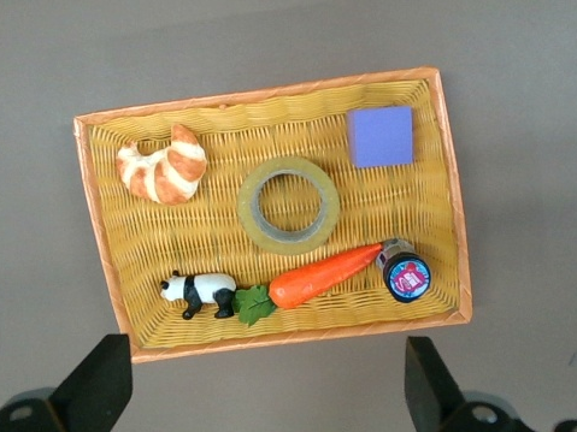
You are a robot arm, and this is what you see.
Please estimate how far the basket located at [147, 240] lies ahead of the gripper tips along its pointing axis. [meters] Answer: For the fingertips to be even with the basket located at [147, 240], the arm must advance 0.401 m.
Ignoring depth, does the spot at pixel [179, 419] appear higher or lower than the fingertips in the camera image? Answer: The spot at pixel [179, 419] is lower in the camera image.
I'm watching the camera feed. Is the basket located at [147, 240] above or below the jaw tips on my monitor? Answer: In the picture, the basket located at [147, 240] is above the jaw tips.
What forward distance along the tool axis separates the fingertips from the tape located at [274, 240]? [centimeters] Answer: The tape located at [274, 240] lies ahead of the gripper tips, along the gripper axis, by 35.5 cm.
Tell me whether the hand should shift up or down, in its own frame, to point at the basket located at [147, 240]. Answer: In the gripper frame, the vertical direction toward the basket located at [147, 240] is down.
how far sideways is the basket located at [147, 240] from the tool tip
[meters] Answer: The sideways correction needed to align the end effector with the basket located at [147, 240] is 0.173 m to the left.
